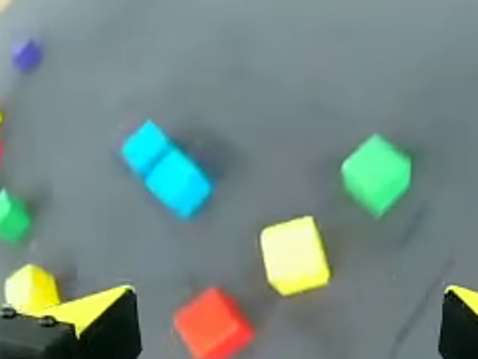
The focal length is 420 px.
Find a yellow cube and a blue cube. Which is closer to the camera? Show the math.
Yellow cube: pixel (294, 254), depth ≈ 23.0 cm
Blue cube: pixel (175, 181), depth ≈ 27.6 cm
Comparison: 23.0 < 27.6
Closer to the camera: yellow cube
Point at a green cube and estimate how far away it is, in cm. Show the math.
Position in the image: (377, 169)
Opposite edges: (354, 151), (399, 196)
Span in the image = sqrt((399 - 354)^2 + (196 - 151)^2) = 64 px
Physical span ≈ 4.0 cm
Depth = focal length * physical span / span in the image = 420 * 4.0 / 64 = 26.2 cm
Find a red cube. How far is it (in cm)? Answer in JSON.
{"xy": [209, 324], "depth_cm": 21.7}
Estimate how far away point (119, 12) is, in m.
0.47
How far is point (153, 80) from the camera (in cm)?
38.2
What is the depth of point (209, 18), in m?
0.41
